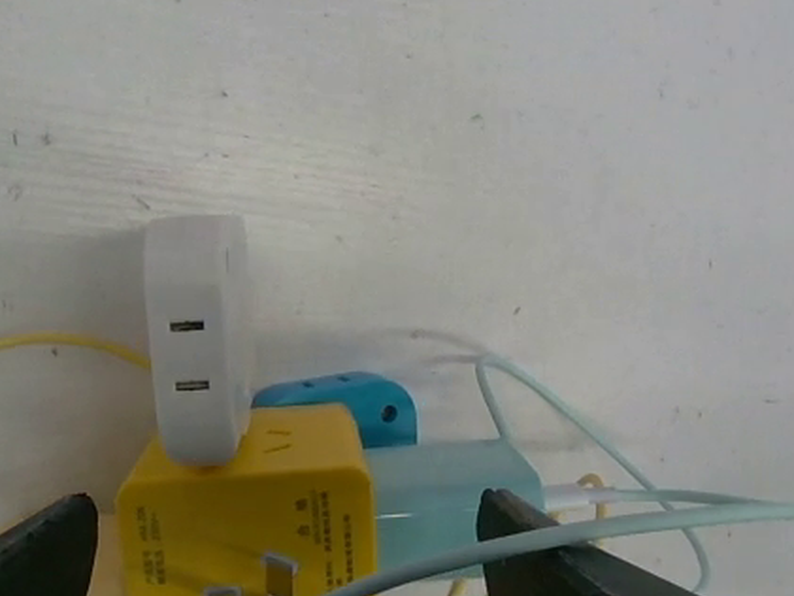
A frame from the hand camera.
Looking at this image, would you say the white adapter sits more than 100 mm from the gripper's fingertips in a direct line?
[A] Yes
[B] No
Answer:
B
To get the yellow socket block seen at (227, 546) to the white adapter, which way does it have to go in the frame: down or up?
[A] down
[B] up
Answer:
B
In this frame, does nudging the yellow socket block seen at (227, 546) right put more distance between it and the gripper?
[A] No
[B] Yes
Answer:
A
